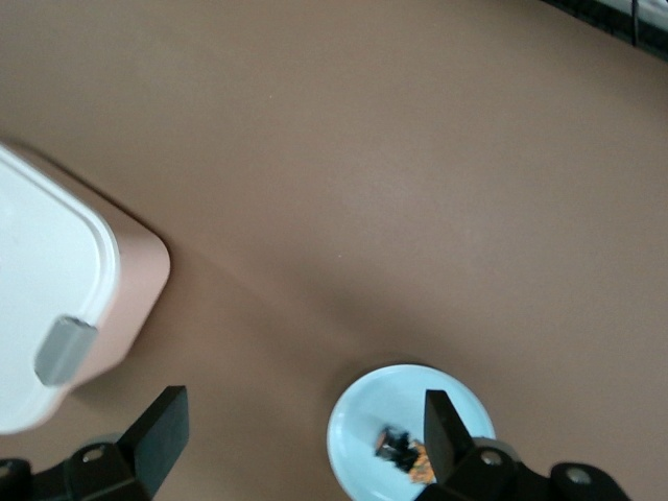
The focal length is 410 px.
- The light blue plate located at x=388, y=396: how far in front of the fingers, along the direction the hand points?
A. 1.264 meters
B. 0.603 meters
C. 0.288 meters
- C
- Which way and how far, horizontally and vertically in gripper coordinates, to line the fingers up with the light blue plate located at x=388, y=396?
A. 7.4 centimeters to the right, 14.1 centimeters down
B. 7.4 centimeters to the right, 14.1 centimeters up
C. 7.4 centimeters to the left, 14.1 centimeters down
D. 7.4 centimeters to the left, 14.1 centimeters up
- A
